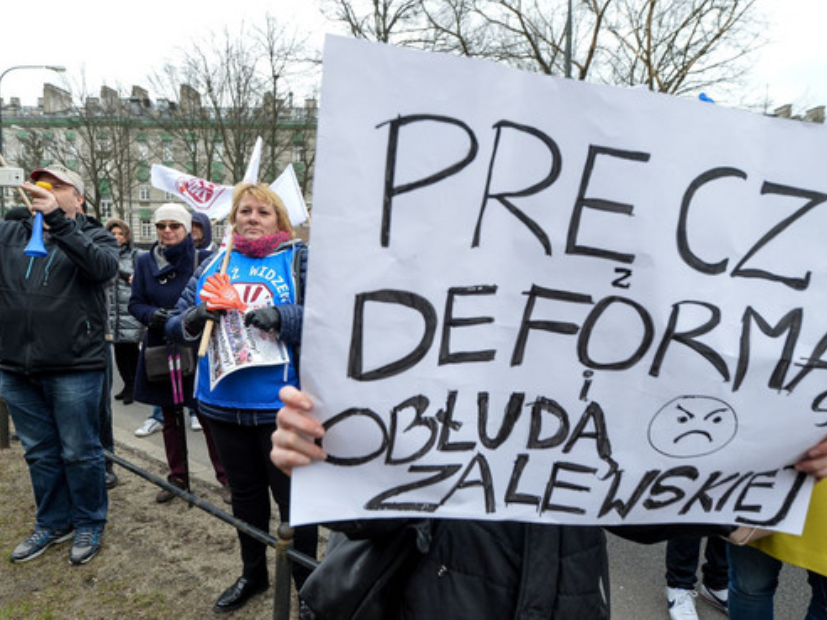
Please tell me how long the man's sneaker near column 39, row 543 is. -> 0.31m
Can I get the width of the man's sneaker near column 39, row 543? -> 0.10m
